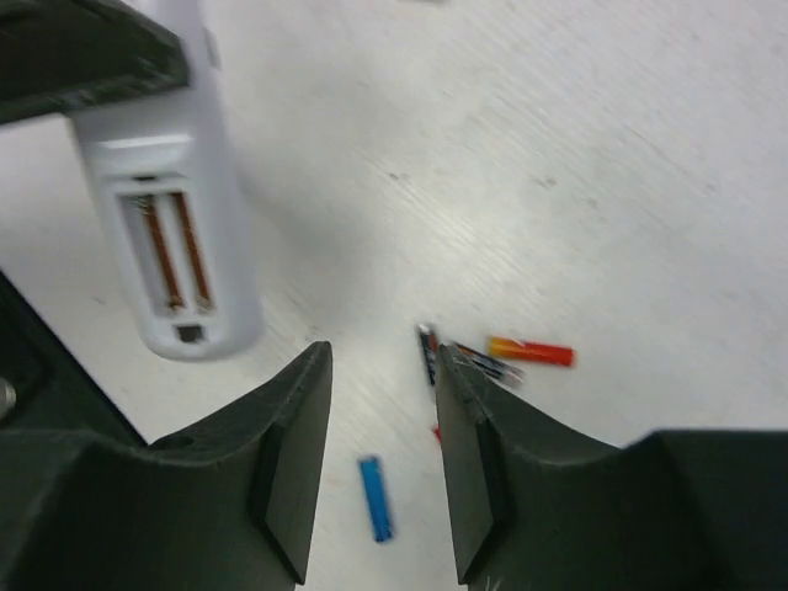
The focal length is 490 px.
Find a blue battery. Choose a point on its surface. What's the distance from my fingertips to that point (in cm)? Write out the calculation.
Where the fingertips would meet: at (381, 355), depth ≈ 14.9 cm
Blue battery: at (371, 464), depth ≈ 26.1 cm
Forward = object depth - fingertip depth = 26.1 - 14.9 = 11.2 cm
Right of the fingertips ≈ -0.8 cm
Down from the fingertips ≈ 7.3 cm
Straight-line distance = √(forward² + right² + down²) = √(11.2² + (-0.8)² + 7.3²) = 13.4 cm
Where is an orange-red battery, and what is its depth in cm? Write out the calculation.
Position in the image: (499, 347)
Opposite edges: (488, 345), (572, 357)
Apparent size = √((572 - 488)² + (357 - 345)²) = 85 px
Real size ≈ 4.2 cm
Depth = focal length · real size / apparent size = 490 · 4.2 / 85 = 24.2 cm
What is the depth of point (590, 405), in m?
0.245
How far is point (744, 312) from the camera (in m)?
0.236
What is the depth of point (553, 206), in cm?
25.6
